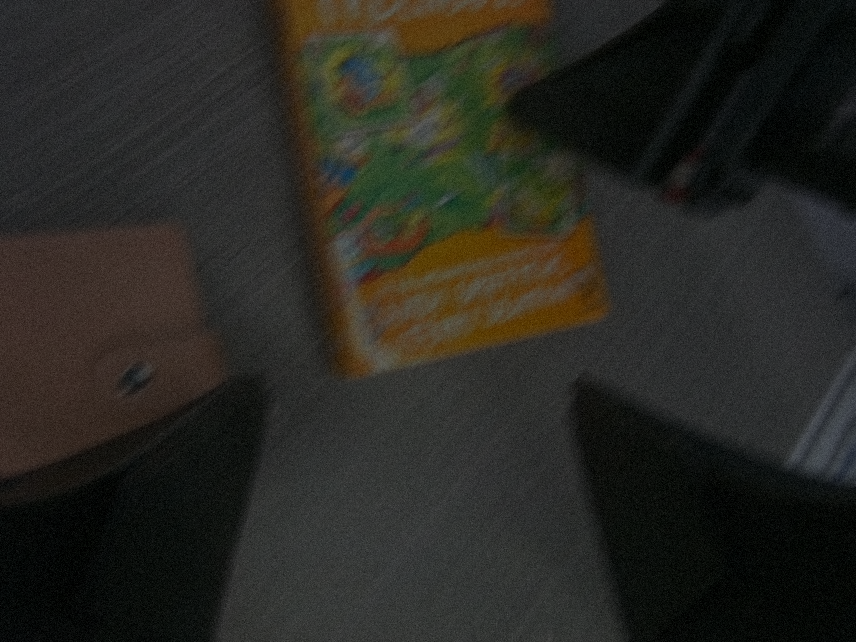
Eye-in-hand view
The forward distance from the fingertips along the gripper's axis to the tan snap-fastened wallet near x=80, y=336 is 2.4 cm.
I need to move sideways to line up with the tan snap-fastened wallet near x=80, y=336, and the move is 11.0 cm to the left.
